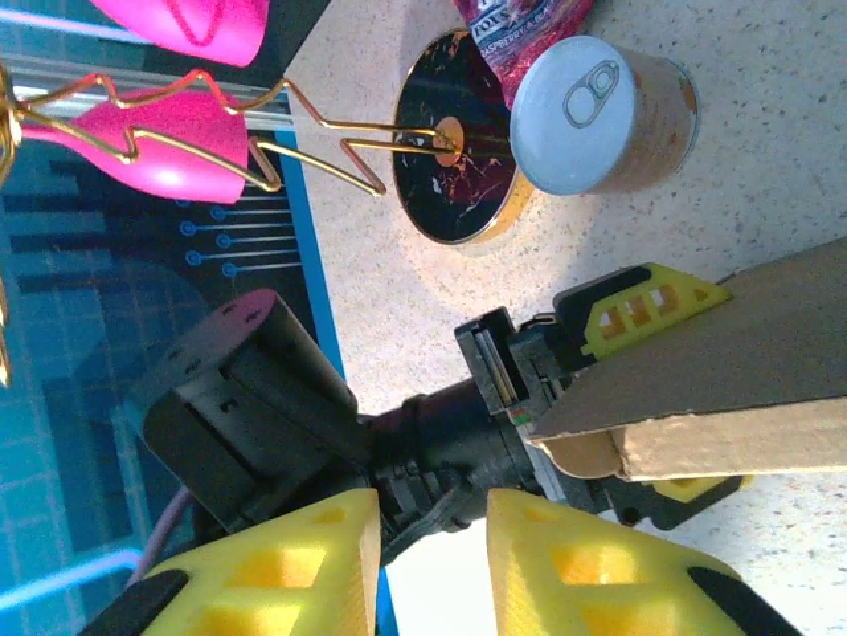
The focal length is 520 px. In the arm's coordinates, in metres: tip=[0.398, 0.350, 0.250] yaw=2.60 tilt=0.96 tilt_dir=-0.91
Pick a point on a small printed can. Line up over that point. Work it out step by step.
Small printed can: at (604, 113)
Spot straight below the gripper: (619, 440)
Gap right in the image ≈ -0.088 m
Gap up in the image ≈ 0.107 m
Image right, in the arm's axes = (cos(yaw), sin(yaw)) = (cos(2.60), sin(2.60)) = (-0.857, 0.516)
Image up, in the arm's axes = (-sin(yaw), cos(yaw)) = (-0.516, -0.857)
Move = gap right × image right + gap up × image up = -0.088 × (-0.857, 0.516) + 0.107 × (-0.516, -0.857) = (0.020, -0.137) m
Goal = tip + move = (0.398, 0.350) + (0.020, -0.137) = (0.418, 0.213) m
Length of the move = √(0.020² + (-0.137)²) = 0.138 m
Lined up already (within 0.02 m)? 0.138 ≥ 0.02, so no
